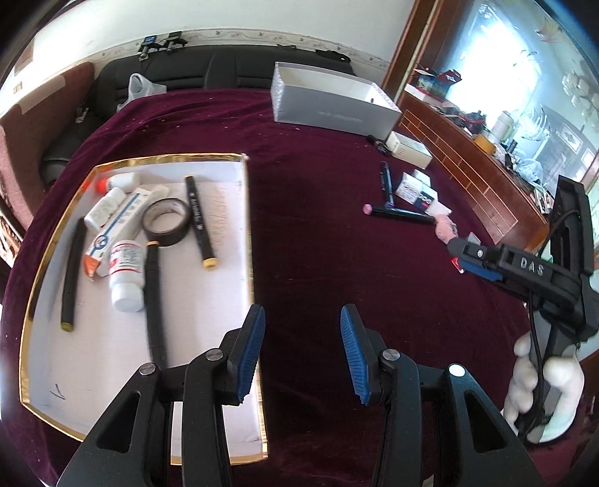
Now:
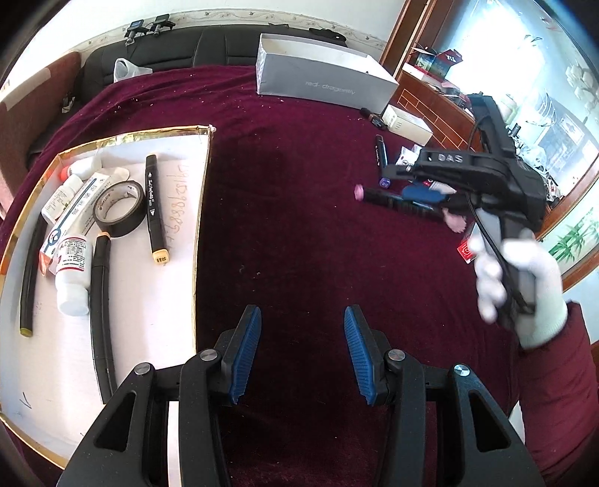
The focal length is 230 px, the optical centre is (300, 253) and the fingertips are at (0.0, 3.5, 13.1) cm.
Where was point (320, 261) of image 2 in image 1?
[338, 268]
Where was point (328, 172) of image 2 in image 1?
[341, 193]
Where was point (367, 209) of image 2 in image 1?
[375, 224]
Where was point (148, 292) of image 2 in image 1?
[199, 294]
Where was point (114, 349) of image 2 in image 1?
[167, 343]
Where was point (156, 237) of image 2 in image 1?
[206, 248]
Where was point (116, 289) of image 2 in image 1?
[168, 290]
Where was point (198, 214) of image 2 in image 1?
[247, 231]
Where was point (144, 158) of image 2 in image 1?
[182, 178]
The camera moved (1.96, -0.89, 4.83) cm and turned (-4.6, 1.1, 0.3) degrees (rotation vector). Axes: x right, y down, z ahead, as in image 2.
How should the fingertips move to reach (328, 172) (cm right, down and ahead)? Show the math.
In image 1: (341, 193)
Lens distortion: small
With the camera's turn undone = (341, 193) rotated by (4.6, -1.1, -0.3) degrees = (337, 173)
Disparity in x = 337 - 328 = 9 px, too small to triangulate
Estimated depth ~ 27.3 cm
Right of the camera ~ 3.5 cm
Down from the camera ~ -10.0 cm
From the fingertips = (right, down, depth) - fingertips = (3.5, -10.0, 27.3) - (0.0, 3.5, 13.1) = (3.5, -13.5, 14.2) cm
Between the fingers? no
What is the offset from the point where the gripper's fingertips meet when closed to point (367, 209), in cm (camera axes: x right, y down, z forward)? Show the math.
In image 1: (375, 224)
Lens distortion: small
With the camera's turn undone = (375, 224) rotated by (4.6, -1.1, -0.3) degrees = (371, 205)
Disparity in x = 371 - 367 = 4 px, too small to triangulate
Estimated depth ~ 25.5 cm
Right of the camera ~ 7.8 cm
Down from the camera ~ -5.1 cm
From the fingertips = (right, down, depth) - fingertips = (7.8, -5.1, 25.5) - (0.0, 3.5, 13.1) = (7.8, -8.6, 12.4) cm
Between the fingers? no
